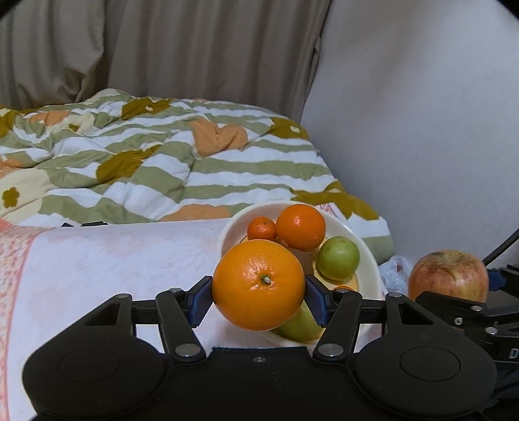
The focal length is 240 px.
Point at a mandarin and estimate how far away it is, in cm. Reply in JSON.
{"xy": [262, 228], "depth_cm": 28.6}
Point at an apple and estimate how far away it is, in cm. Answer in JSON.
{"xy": [449, 275], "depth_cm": 12.7}
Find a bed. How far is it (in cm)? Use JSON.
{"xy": [114, 256], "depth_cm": 24.4}
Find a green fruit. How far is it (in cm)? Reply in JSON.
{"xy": [338, 257], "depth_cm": 26.8}
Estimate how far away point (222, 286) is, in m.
0.13
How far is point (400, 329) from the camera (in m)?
0.07
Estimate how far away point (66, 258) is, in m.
0.22
